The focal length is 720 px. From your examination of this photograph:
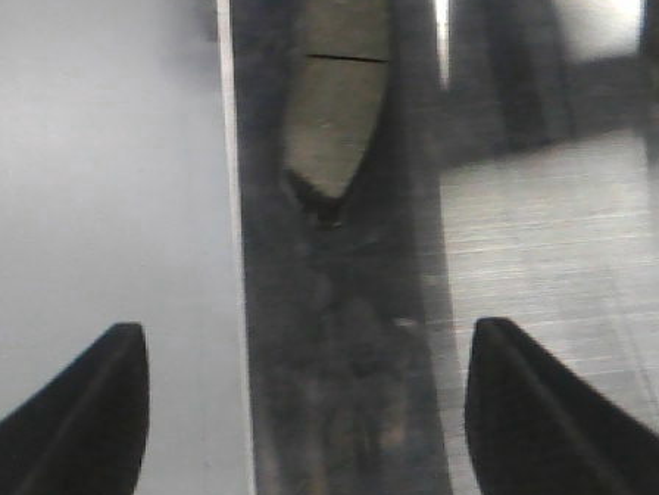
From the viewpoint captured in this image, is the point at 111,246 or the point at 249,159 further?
the point at 111,246

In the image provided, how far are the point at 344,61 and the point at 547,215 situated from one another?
0.09m

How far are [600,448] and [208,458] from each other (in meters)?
0.93

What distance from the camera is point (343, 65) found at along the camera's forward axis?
0.846 ft

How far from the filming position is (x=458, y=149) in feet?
0.87

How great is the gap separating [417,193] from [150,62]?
83.7cm

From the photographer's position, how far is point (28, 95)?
1.00 m

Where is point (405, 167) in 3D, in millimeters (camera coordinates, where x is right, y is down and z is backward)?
(28, -29, -264)

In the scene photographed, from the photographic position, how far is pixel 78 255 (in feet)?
3.23

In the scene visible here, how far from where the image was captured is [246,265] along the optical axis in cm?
25.9

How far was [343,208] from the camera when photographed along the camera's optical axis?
0.26 meters

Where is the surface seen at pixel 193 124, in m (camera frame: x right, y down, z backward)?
(-0.191, -0.172, -1.003)

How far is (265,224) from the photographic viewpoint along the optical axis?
26.1 cm

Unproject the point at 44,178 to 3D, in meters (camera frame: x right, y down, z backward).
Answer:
(-0.395, -0.095, -0.995)

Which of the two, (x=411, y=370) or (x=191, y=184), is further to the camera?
(x=191, y=184)

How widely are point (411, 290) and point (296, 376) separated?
5.0 centimetres

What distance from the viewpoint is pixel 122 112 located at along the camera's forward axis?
1003 mm

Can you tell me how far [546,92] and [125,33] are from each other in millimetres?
869

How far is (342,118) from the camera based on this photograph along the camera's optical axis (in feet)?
0.84

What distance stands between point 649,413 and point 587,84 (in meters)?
0.12
